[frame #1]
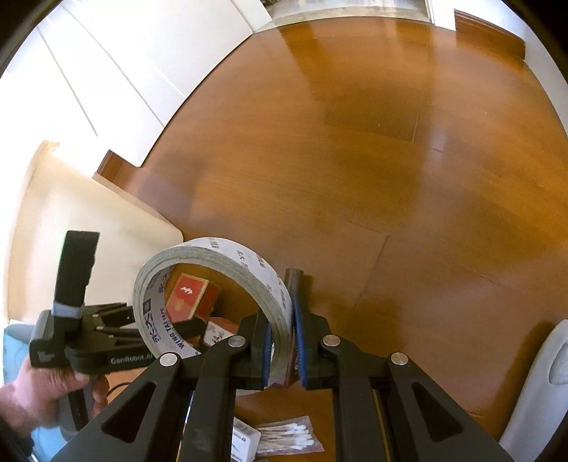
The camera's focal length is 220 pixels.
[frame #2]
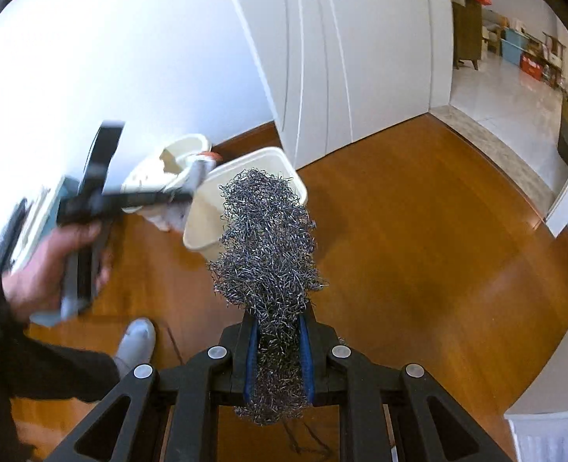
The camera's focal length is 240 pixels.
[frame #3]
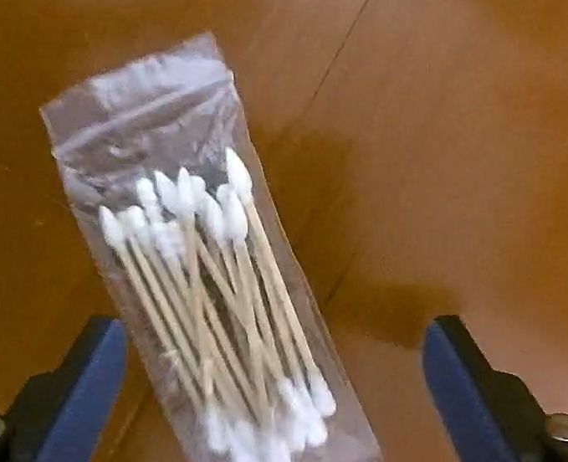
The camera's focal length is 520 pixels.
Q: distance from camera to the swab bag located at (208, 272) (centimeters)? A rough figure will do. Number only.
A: 12
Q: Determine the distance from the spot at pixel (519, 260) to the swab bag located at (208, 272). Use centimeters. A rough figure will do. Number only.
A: 8
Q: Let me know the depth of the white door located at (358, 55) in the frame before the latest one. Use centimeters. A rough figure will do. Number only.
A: 62
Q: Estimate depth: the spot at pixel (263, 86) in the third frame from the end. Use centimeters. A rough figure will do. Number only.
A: 36
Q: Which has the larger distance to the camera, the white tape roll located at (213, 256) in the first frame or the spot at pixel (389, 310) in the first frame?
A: spot at pixel (389, 310) in the first frame
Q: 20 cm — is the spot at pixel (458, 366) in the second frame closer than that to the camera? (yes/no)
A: no
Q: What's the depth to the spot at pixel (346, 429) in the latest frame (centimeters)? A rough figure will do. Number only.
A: 13
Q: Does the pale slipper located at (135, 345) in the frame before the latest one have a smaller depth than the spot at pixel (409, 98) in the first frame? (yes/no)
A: no
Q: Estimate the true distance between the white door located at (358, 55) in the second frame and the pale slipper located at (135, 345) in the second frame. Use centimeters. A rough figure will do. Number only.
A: 111
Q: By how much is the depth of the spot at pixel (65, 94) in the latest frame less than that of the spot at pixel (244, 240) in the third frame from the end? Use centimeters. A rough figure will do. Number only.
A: 13
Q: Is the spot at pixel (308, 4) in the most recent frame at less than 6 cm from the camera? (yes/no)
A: no
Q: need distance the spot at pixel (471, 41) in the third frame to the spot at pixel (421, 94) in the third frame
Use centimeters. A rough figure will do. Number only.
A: 2
